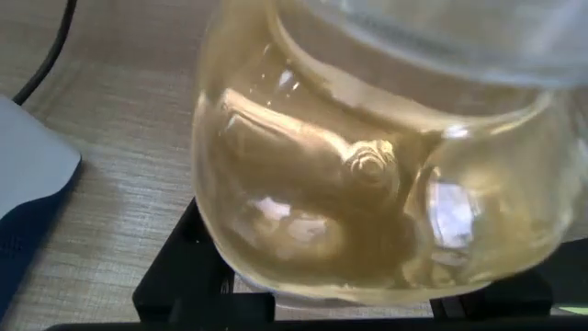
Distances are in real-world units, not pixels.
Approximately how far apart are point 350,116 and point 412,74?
0.068m

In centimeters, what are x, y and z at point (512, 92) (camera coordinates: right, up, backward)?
(15.6, 5.0, -20.9)

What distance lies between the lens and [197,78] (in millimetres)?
190

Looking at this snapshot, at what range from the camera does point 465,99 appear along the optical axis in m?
0.204

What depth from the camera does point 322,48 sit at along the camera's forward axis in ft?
0.706

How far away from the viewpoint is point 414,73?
8.45 inches

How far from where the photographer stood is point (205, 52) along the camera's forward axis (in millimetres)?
198

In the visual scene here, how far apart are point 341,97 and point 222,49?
86mm

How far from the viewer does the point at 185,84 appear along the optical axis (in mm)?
187

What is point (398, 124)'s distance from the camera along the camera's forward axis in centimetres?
18.6

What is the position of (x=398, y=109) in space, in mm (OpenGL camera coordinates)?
(69, 34, -193)

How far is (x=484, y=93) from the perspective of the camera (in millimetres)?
208

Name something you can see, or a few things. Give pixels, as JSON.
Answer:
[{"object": "jar", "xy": [367, 184]}]

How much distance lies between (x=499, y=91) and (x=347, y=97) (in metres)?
0.112

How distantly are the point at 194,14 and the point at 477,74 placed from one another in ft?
0.694
